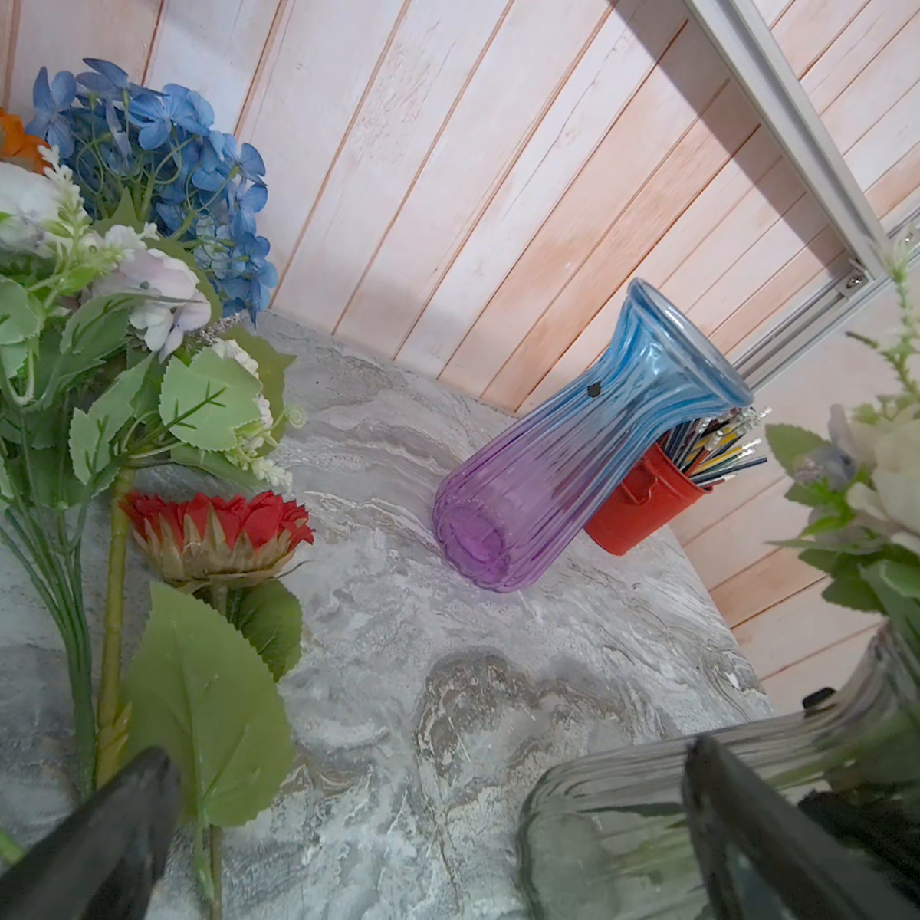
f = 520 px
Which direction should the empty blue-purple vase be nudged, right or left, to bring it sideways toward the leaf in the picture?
left
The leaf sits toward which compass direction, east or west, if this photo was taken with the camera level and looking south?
east
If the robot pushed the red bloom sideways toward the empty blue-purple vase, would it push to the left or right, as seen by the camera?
right
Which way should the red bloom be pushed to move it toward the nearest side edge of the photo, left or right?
left
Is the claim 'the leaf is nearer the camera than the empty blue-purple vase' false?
no
